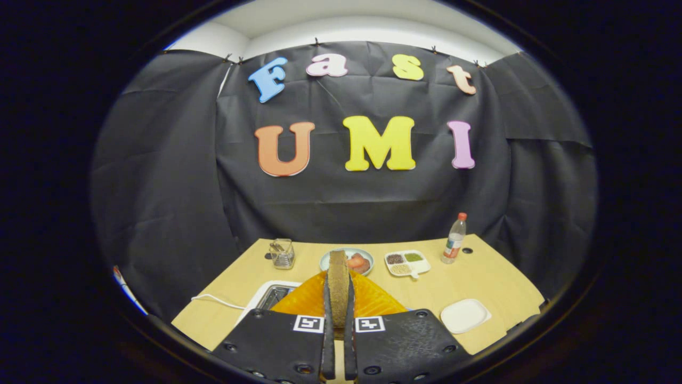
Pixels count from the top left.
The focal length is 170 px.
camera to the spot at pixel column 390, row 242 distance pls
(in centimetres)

89 cm.

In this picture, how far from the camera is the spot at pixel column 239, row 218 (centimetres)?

83 cm.

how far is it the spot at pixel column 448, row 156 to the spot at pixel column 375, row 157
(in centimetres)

41 cm.

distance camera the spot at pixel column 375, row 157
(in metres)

0.81 m.

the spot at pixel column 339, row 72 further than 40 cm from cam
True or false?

True.

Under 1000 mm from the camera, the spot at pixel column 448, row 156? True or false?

True.

